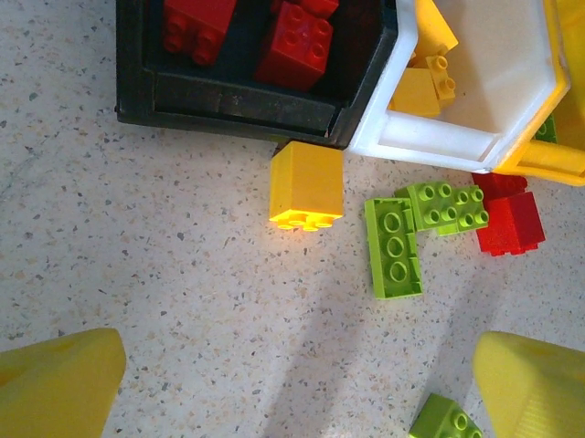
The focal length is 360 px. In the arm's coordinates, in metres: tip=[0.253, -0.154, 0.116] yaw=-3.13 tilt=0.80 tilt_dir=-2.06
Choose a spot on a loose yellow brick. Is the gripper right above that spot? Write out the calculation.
Loose yellow brick: at (306, 187)
Going straight down, the gripper lands at: (210, 321)
Error right in the picture ≈ 0.040 m
Error up in the picture ≈ 0.069 m
Picture right, in the arm's axes = (cos(yaw), sin(yaw)) = (cos(-3.13), sin(-3.13)) = (-1.000, -0.012)
Picture up, in the arm's axes = (-sin(yaw), cos(yaw)) = (0.012, -1.000)
Move = error right × picture right + error up × picture up = 0.040 × (-1.000, -0.012) + 0.069 × (0.012, -1.000) = (-0.039, -0.069) m
New position = tip + move = (0.253, -0.154) + (-0.039, -0.069) = (0.214, -0.223) m
Length of the move = √((-0.039)² + (-0.069)²) = 0.079 m
Lined up (within 0.02 m)? 0.079 ≥ 0.02, so no
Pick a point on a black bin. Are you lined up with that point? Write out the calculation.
Black bin: at (228, 100)
Going straight down, the gripper lands at: (210, 321)
Error right in the picture ≈ -0.006 m, ignoring height (the point only appears right of the landing spot because of the viewpoint)
Error up in the picture ≈ 0.104 m
Picture right, in the arm's axes = (cos(yaw), sin(yaw)) = (cos(-3.13), sin(-3.13)) = (-1.000, -0.012)
Picture up, in the arm's axes = (-sin(yaw), cos(yaw)) = (0.012, -1.000)
Move = error right × picture right + error up × picture up = -0.006 × (-1.000, -0.012) + 0.104 × (0.012, -1.000) = (0.007, -0.104) m
New position = tip + move = (0.253, -0.154) + (0.007, -0.104) = (0.260, -0.258) m
Length of the move = √(0.007² + (-0.104)²) = 0.104 m
Lined up (within 0.02 m)? 0.104 ≥ 0.02, so no
